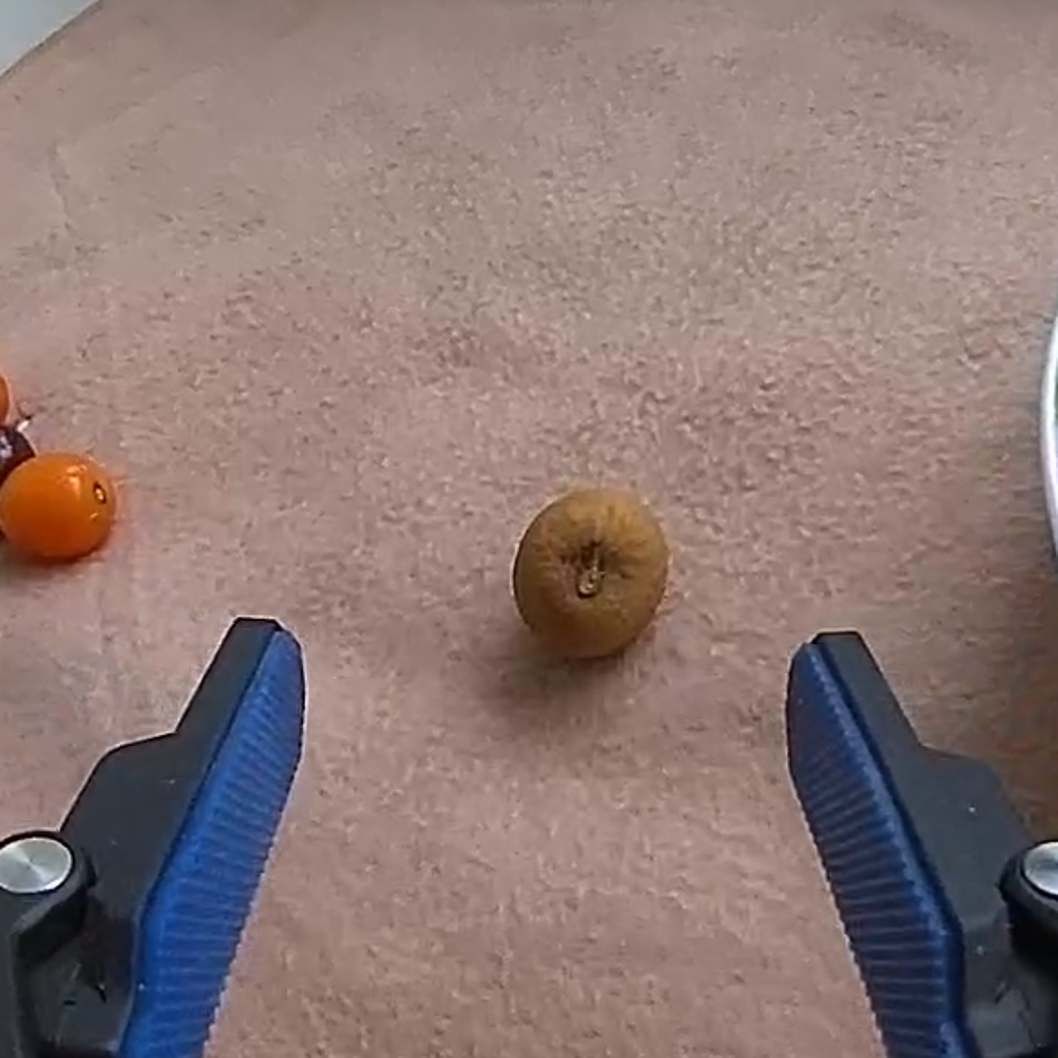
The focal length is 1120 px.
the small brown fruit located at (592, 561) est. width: 25 millimeters
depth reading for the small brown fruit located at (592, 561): 175 millimeters
